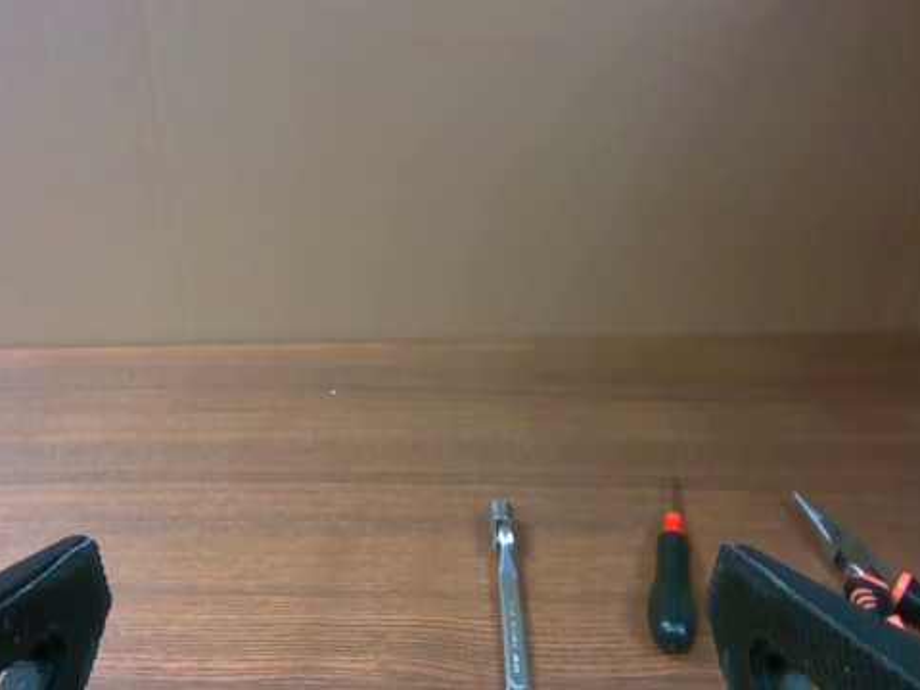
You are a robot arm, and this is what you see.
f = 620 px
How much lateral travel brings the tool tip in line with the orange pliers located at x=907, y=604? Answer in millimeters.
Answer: Right by 252 millimeters
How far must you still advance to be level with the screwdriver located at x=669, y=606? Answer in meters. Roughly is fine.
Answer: About 0.15 meters
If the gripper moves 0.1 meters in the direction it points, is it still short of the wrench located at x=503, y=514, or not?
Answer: Yes
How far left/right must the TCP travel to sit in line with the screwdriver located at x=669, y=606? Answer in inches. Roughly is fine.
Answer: Right by 5 inches
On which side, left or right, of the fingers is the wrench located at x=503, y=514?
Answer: Right
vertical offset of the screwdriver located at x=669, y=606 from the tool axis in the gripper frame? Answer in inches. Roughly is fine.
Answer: Down by 7 inches
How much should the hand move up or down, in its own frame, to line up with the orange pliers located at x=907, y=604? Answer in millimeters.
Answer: Down by 178 millimeters
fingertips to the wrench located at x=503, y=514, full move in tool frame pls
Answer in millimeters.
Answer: Right by 56 millimeters, down by 176 millimeters, forward by 223 millimeters
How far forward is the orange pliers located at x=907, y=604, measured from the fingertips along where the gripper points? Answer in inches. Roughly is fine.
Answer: About 6 inches
